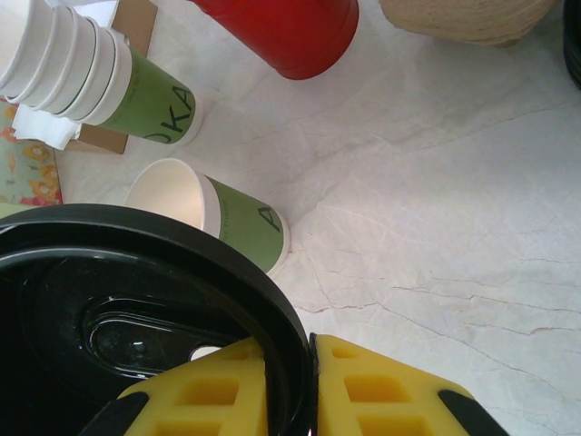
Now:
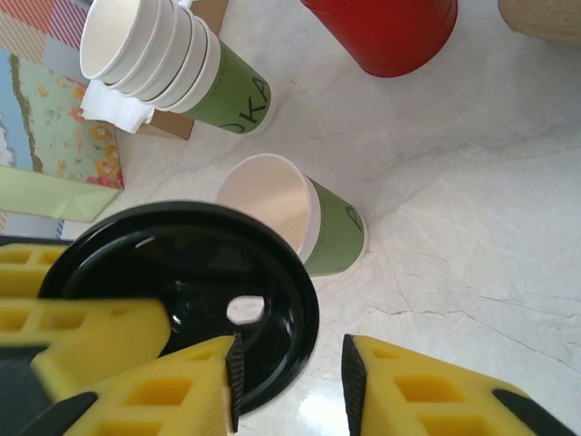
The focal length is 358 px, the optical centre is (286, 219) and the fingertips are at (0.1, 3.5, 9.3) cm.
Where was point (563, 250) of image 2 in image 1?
[460, 234]
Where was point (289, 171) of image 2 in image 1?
[186, 173]
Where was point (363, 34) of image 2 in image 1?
[264, 37]
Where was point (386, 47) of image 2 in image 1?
[290, 49]
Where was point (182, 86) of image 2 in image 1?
[91, 97]
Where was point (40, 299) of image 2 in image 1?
out of view
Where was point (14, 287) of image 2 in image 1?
out of view
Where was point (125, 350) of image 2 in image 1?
out of view
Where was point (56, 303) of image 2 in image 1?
out of view
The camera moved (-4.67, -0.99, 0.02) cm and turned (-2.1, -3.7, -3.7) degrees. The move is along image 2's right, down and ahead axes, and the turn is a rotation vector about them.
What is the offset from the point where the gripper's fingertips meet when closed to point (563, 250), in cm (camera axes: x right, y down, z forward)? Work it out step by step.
Same point in image 1: (460, 234)
Lens distortion: small
Without the rotation = (460, 234) rotated by (2.1, 3.7, 3.7) degrees = (488, 233)
Parallax in x = 488 - 563 = -75 px
Pixels from centre = 488 - 286 = 202 px
Depth = (focal length × move right - pixels from centre × move ahead) / parallax = (358 × (-4.67) - 202 × 0.02) / (-75) = (-1671.86 - 4.04) / (-75) = -1675.9 / (-75) = 22.3 cm
Right of the camera ≈ 17.5 cm
Down from the camera ≈ 2.0 cm
Offset = (right, down, depth) - fingertips = (17.5, 2.0, 22.3) - (0.1, 3.5, 9.3) = (17.4, -1.5, 13.0) cm
Between the fingers? no
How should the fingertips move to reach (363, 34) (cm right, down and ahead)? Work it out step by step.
Same point in image 1: (264, 37)
Lens distortion: small
Without the rotation = (264, 37) rotated by (2.1, 3.7, 3.7) degrees = (299, 20)
Parallax in x = 299 - 363 = -64 px
Pixels from centre = 299 - 286 = 13 px
Depth = (focal length × move right - pixels from centre × move ahead) / parallax = (358 × (-4.67) - 13 × 0.02) / (-64) = (-1671.86 - 0.26) / (-64) = -1672.12 / (-64) = 26.1 cm
Right of the camera = (x - centre x) × depth / focal length = (363 - 286) × 26.1 / 358 = 5.6 cm
Down from the camera = (y - centre y) × depth / focal length = (34 - 219) × 26.1 / 358 = -13.5 cm
Offset = (right, down, depth) - fingertips = (5.6, -13.5, 26.1) - (0.1, 3.5, 9.3) = (5.5, -17.0, 16.8) cm
Between the fingers? no
